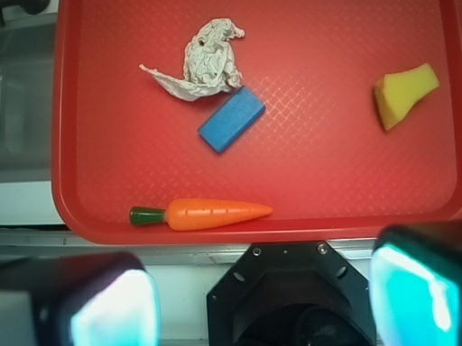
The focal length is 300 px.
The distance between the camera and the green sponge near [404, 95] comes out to 27.7 centimetres.
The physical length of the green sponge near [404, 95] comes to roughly 6.9 centimetres.
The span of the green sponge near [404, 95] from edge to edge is 4.0 centimetres.
